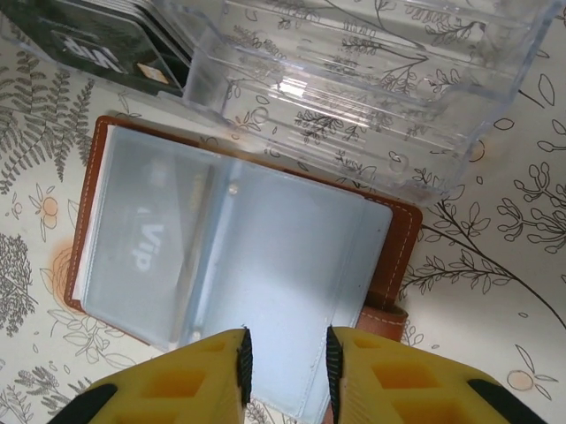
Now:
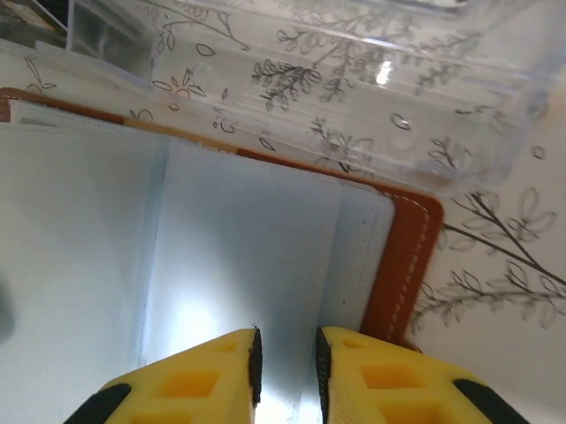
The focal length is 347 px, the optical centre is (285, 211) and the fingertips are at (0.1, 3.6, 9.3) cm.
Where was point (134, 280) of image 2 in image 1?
[195, 267]
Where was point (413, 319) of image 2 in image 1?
[400, 289]
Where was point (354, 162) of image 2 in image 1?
[363, 180]
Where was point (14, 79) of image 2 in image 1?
[107, 108]
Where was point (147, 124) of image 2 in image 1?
[214, 147]
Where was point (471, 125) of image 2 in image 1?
[439, 161]
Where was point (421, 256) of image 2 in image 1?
[407, 246]
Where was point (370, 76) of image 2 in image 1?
[376, 126]
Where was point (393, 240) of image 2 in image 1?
[388, 235]
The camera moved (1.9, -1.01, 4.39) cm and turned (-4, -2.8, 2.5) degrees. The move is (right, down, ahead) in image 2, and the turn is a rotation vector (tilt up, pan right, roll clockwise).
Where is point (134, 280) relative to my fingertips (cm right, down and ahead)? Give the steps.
Same point in image 1: (195, 267)
Lens distortion: small
Without the rotation = (195, 267) rotated by (4, 2.8, -2.5) degrees = (216, 245)
Disparity in x = 216 - 134 = 82 px
Pixels from centre = 216 - 285 = -69 px
Depth = (focal length * move right - pixels from centre * move ahead) / disparity = (347 * 1.9 - (-69) * 4.39) / 82 = (659.3 - (-302.91)) / 82 = 962.21 / 82 = 11.7 cm
Right of the camera = (x - centre x) * depth / focal length = (134 - 285) * 11.7 / 347 = -5.1 cm
Down from the camera = (y - centre y) * depth / focal length = (280 - 211) * 11.7 / 347 = 2.3 cm
Offset = (right, down, depth) - fingertips = (-5.1, 2.3, 11.7) - (0.1, 3.6, 9.3) = (-5.2, -1.3, 2.4) cm
Between the fingers? no
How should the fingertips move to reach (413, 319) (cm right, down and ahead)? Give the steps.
Same point in image 1: (400, 289)
Lens distortion: small
Without the rotation = (400, 289) rotated by (4, 2.8, -2.5) degrees = (420, 260)
Disparity in y = 260 - 319 = -59 px
Pixels from centre = 260 - 211 = 49 px
Depth = (focal length * move down - pixels from centre * move ahead) / disparity = (347 * (-1.01) - 49 * 4.39) / (-59) = (-350.47 - 215.11) / (-59) = -565.58 / (-59) = 9.6 cm
Right of the camera = (x - centre x) * depth / focal length = (413 - 285) * 9.6 / 347 = 3.5 cm
Down from the camera = (y - centre y) * depth / focal length = (319 - 211) * 9.6 / 347 = 3.0 cm
Offset = (right, down, depth) - fingertips = (3.5, 3.0, 9.6) - (0.1, 3.6, 9.3) = (3.4, -0.6, 0.3) cm
Between the fingers? maybe
